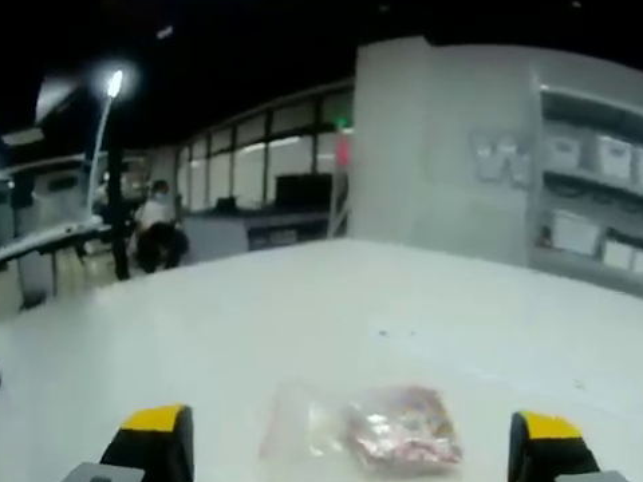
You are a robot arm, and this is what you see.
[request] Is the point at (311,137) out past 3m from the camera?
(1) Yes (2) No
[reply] 1
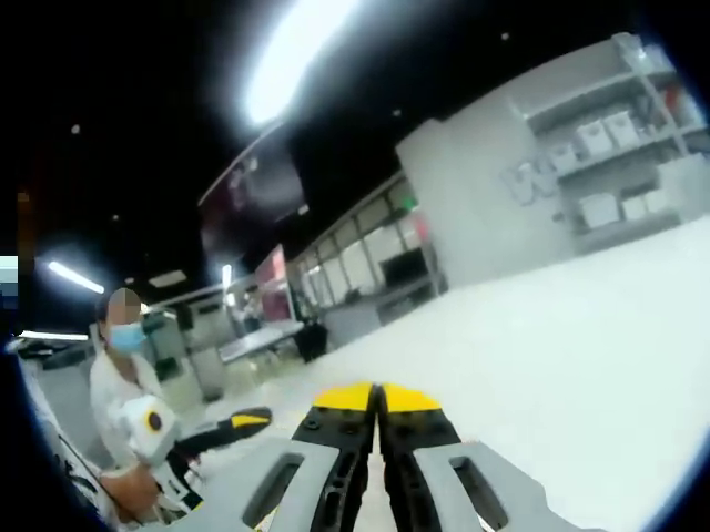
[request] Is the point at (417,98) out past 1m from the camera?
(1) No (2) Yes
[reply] 2
